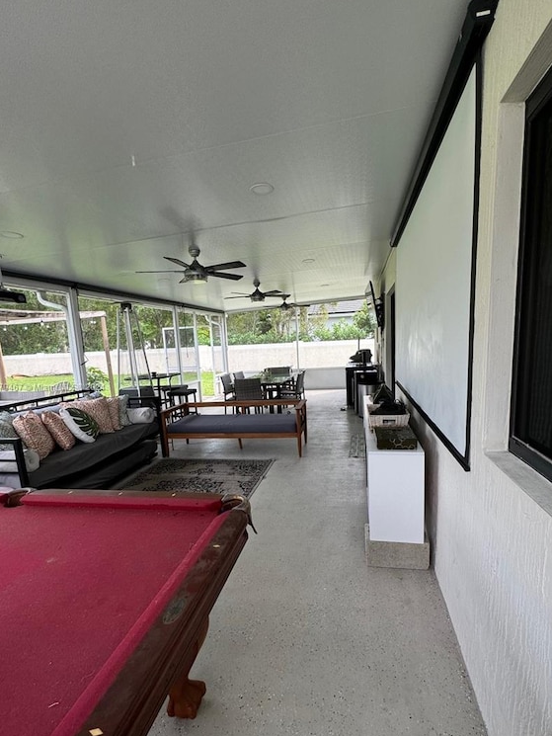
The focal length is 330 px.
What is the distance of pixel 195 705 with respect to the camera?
1.26 m

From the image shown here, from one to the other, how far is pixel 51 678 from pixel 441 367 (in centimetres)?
190

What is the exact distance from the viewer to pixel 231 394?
7693mm

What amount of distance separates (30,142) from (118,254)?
2320mm

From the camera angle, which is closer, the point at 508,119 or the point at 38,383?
the point at 508,119

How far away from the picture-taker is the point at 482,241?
4.00 ft

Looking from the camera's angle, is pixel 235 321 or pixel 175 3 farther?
pixel 235 321

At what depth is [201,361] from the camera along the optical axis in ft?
32.6

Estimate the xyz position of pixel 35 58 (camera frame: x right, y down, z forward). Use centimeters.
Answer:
(-90, -116, 139)

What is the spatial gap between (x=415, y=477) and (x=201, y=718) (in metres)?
1.57

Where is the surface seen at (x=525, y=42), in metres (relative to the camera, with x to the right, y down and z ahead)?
(0.69, -0.89, 0.94)

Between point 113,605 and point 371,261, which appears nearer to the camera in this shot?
point 113,605

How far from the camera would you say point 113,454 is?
3769mm

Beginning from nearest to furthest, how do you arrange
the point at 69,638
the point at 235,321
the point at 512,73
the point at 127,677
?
the point at 127,677, the point at 69,638, the point at 512,73, the point at 235,321

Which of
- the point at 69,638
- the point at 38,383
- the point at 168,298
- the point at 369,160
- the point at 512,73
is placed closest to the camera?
the point at 69,638

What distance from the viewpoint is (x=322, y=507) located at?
290 centimetres

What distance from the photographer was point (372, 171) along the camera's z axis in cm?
240

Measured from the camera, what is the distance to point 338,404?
7563 millimetres

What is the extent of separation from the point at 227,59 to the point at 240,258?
336 cm

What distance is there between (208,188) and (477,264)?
202 cm

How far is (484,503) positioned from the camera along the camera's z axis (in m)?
1.19

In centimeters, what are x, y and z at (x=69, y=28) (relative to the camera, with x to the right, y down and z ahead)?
(-71, -117, 127)

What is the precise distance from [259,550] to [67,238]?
11.3 feet
